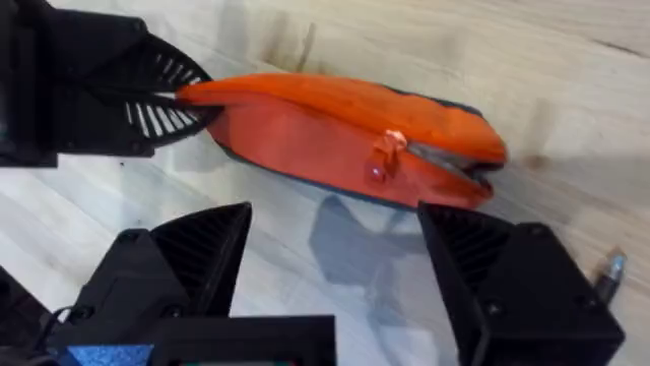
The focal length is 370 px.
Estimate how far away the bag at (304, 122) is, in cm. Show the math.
True size ≈ 19.9 cm
Edge pixels: (182, 89), (482, 171)
Apparent size = √((482 − 182)² + (171 − 89)²) = 311 px
Distance = focal length × true size ÷ apparent size = 370 × 19.9 ÷ 311 = 23.7 cm
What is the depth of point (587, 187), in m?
0.241
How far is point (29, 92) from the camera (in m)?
0.204
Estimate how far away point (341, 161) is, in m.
0.236
